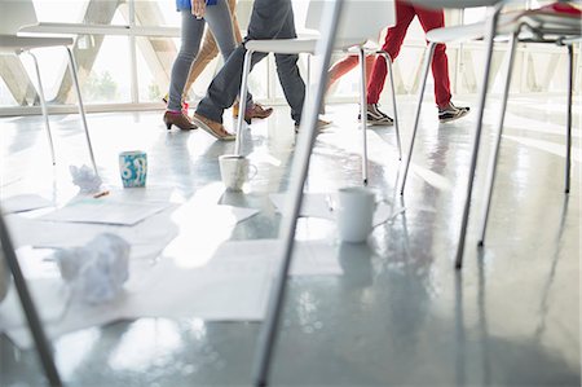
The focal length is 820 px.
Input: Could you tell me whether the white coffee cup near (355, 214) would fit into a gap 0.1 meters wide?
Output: yes
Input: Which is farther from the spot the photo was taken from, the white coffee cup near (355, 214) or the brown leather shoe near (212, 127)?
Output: the brown leather shoe
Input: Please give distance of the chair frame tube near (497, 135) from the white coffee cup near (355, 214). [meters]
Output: approximately 0.34 meters
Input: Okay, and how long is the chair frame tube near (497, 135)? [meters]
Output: approximately 0.44 meters
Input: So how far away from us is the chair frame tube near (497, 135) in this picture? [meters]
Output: approximately 1.67 meters
